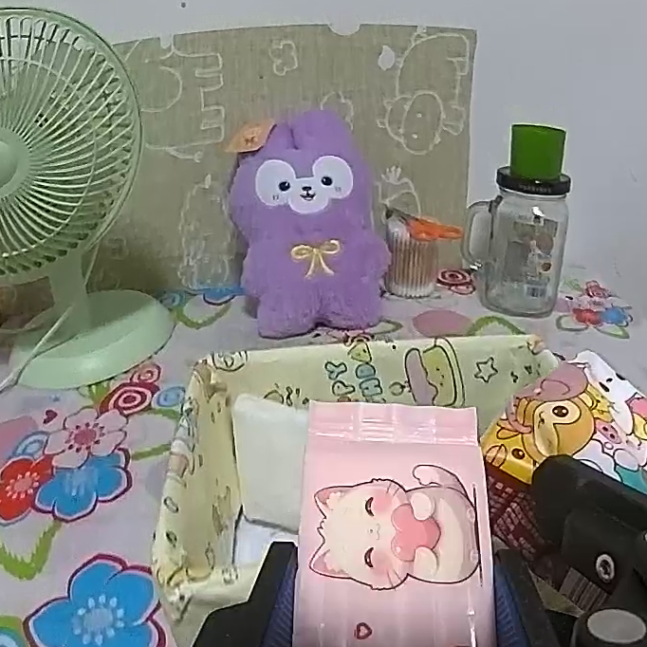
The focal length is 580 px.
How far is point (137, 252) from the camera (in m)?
0.594
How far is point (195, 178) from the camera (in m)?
0.565
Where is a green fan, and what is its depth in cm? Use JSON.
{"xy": [6, 150], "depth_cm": 30.5}
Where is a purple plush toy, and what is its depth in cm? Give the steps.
Location: (301, 197)
Endpoints: (244, 236), (370, 213)
Size in the image = sqrt((370 - 244)^2 + (236 - 213)^2) = 128 px
Real size ≈ 12.0 cm
Depth = focal length * real size / size in the image = 580 * 12.0 / 128 = 54.4 cm
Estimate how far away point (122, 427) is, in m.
0.420
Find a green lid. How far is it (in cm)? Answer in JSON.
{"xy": [533, 146], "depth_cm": 49.0}
